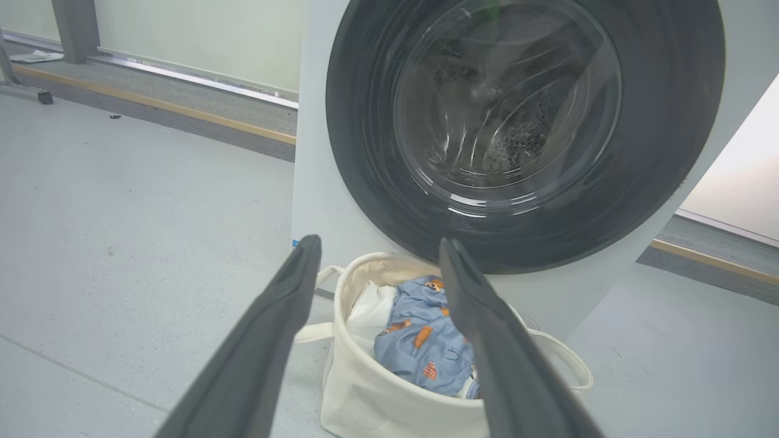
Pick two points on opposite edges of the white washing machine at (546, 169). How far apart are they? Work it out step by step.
Real size: about 58.7 cm
Endpoints: (295, 169), (706, 169)
Apparent size = 706 - 295 = 411 px
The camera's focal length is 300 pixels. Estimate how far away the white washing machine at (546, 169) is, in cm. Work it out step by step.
Distance from the camera = focal length * real size / apparent size = 300 * 58.7 / 411 = 42.8 cm
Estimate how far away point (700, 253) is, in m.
1.032
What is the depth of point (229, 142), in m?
1.153
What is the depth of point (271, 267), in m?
0.688
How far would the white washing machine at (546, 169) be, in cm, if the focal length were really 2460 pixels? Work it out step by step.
Distance from the camera = focal length * real size / apparent size = 2460 * 58.7 / 411 = 351.3 cm
